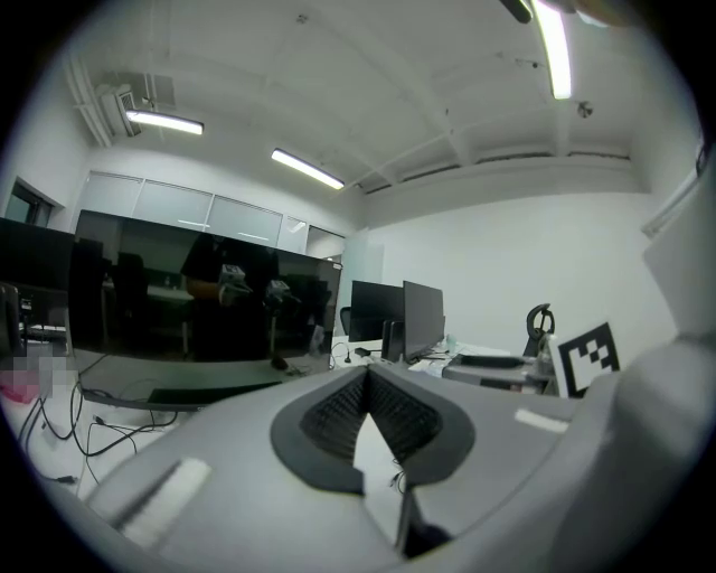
### What distance separates the spot at (241, 213) from the camera? Reply in plain English.
Maybe 2.12 metres.

### Distance of the spot at (263, 162) from the lens? Reply in plain English.
Roughly 2.19 metres from the viewpoint.

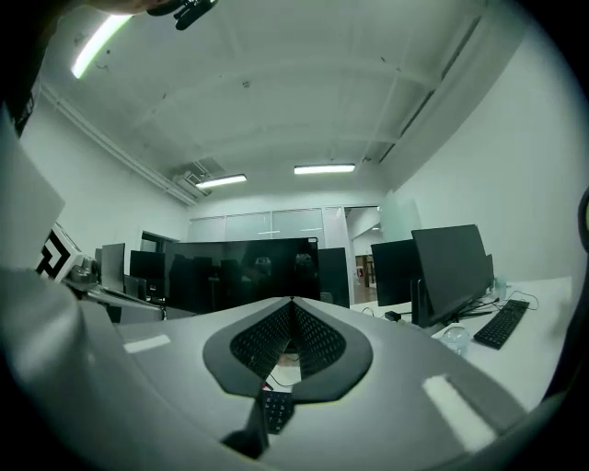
### What distance separates the spot at (247, 200) from the camera? Reply in plain English.
Maybe 3.17 metres.

### Distance of the spot at (307, 122) from the lens? Reply in plain English.
Roughly 2.17 metres from the viewpoint.

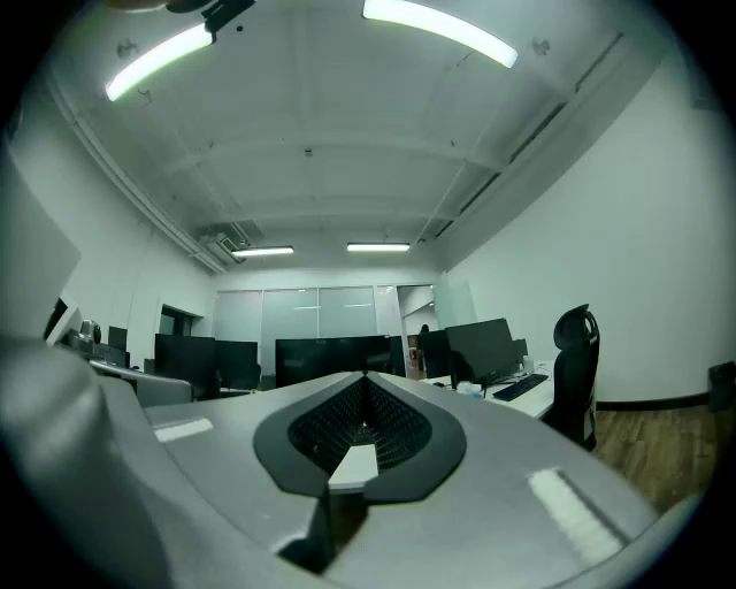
### What distance separates the spot at (527, 230) from the camera? Reply in plain English.
Maybe 1.75 metres.

### Distance of the spot at (404, 197) from the lens? Reply in plain English.
Roughly 2.88 metres from the viewpoint.

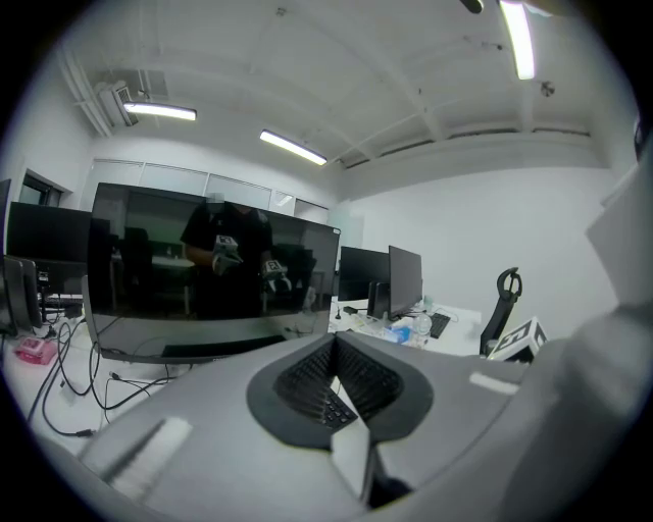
### What distance separates the spot at (257, 161) from the camera? Reply in plain English.
Maybe 2.36 metres.

### Distance of the spot at (407, 245) from the lens? Reply in plain English.
Roughly 2.29 metres from the viewpoint.

